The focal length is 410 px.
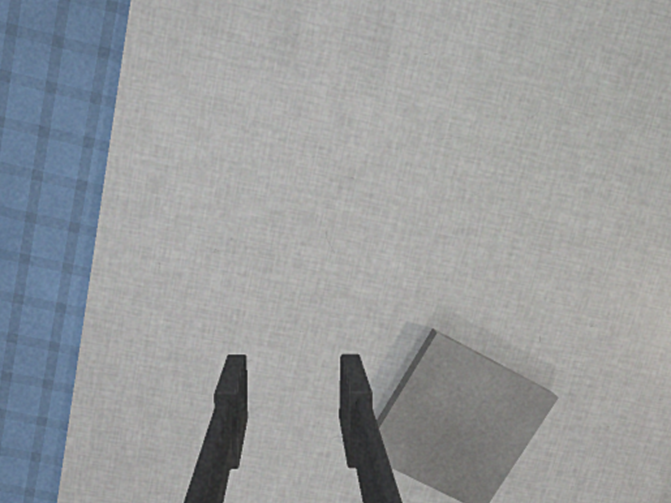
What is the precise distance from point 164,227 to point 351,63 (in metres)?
0.110

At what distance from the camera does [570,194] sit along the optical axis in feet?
0.653

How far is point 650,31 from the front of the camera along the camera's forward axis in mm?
189

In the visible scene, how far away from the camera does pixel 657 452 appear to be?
231mm

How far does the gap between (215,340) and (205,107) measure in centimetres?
10.7

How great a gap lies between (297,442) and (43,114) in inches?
7.58

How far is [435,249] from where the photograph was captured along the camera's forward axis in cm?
19.7

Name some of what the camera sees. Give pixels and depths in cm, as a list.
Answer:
- tile (460, 420): 20.8 cm

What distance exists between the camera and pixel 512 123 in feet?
0.622

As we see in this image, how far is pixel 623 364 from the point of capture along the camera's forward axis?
0.719 ft

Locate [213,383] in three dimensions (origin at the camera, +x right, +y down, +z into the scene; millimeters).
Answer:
(-59, 63, 197)

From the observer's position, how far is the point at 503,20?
180 millimetres

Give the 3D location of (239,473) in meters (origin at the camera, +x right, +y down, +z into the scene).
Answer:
(-0.049, 0.110, 0.208)

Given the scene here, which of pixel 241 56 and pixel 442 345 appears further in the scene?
pixel 442 345

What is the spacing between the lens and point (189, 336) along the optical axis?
0.191 meters

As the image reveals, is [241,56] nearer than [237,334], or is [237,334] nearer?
[241,56]

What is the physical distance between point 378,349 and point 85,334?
0.138 meters
